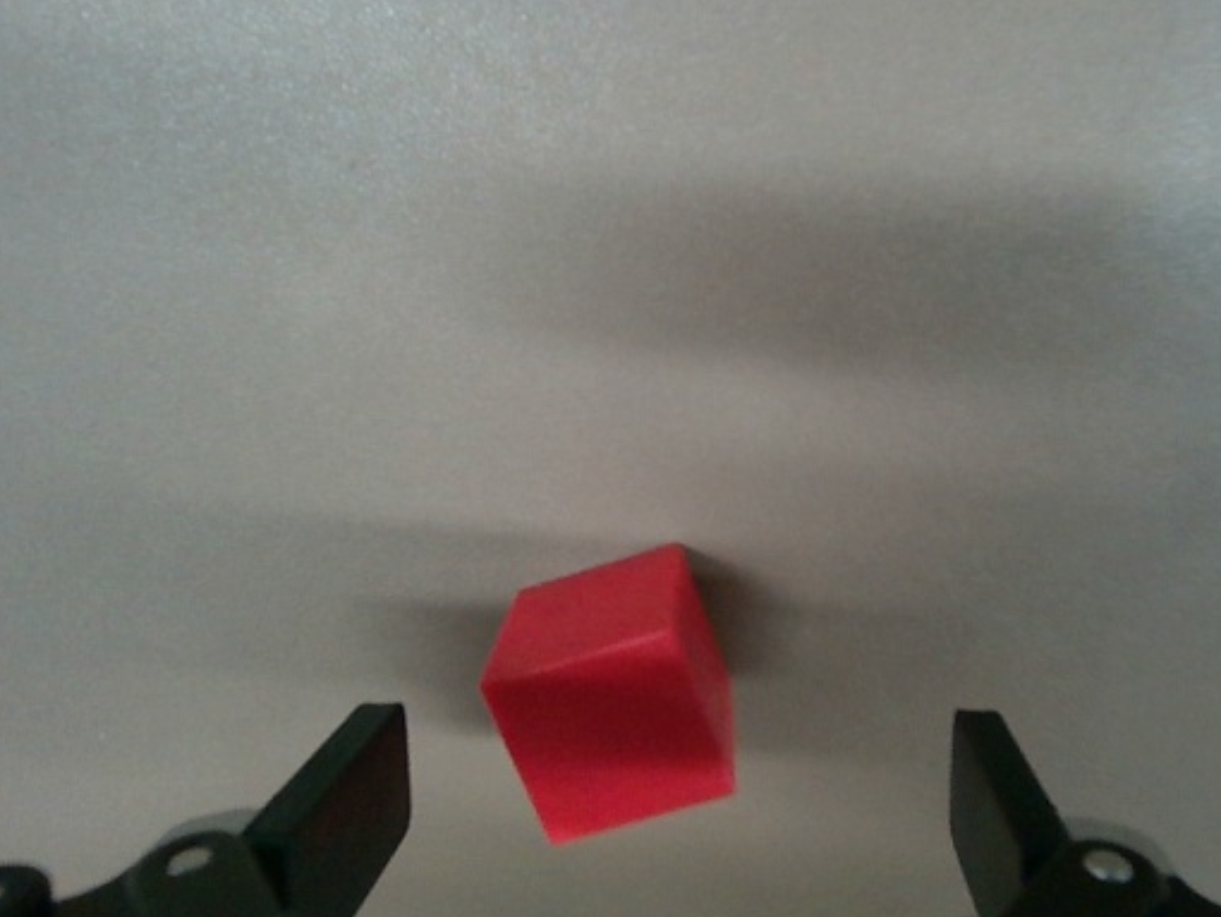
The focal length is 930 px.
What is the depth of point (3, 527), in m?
0.18
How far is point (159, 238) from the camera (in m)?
0.17
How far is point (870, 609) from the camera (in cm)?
19.2
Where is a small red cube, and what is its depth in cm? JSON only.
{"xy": [609, 697], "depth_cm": 15.4}
